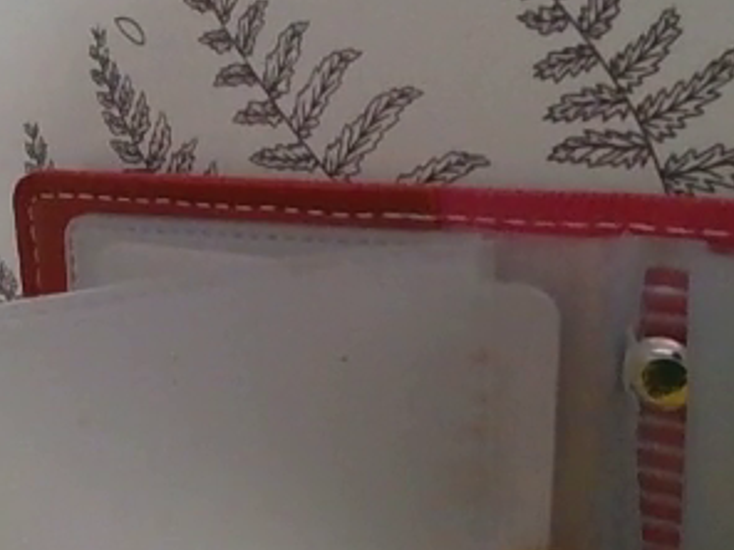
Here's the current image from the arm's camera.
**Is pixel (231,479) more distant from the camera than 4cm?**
yes

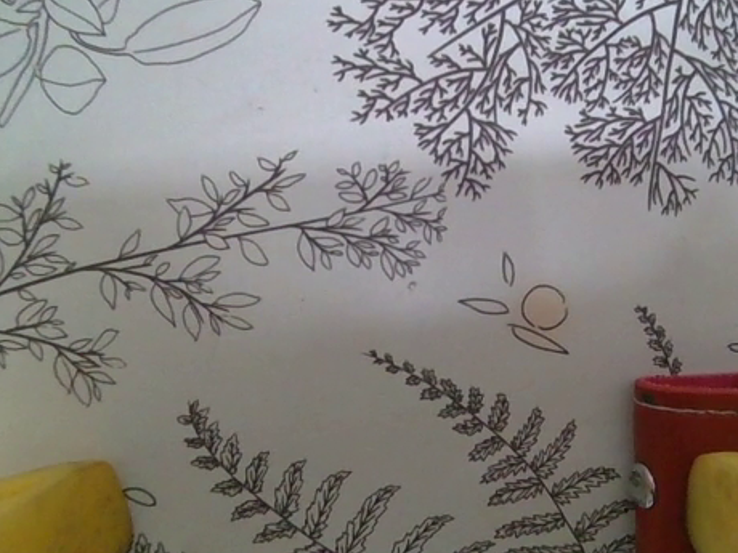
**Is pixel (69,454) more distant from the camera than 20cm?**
no

